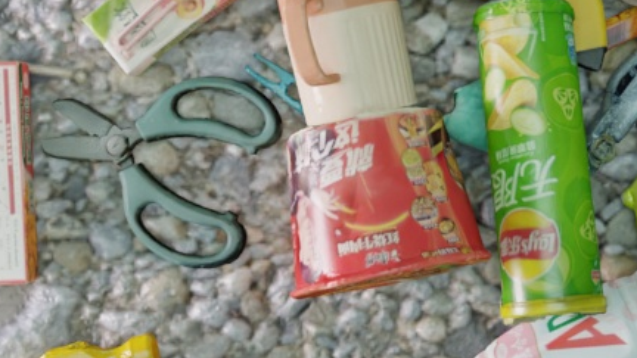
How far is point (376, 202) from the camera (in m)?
0.861
